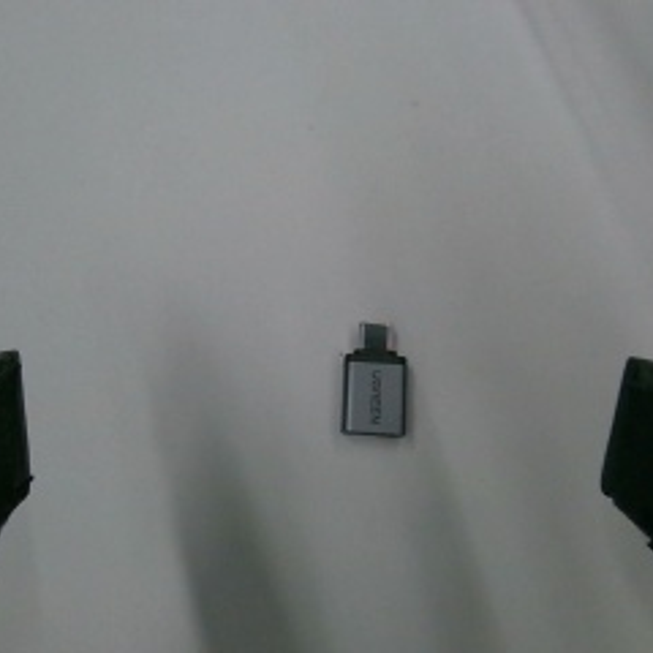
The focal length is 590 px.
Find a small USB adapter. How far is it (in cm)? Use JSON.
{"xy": [374, 363], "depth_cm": 13.8}
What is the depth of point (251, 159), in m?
0.160
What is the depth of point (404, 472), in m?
0.137
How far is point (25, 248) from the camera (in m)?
0.157
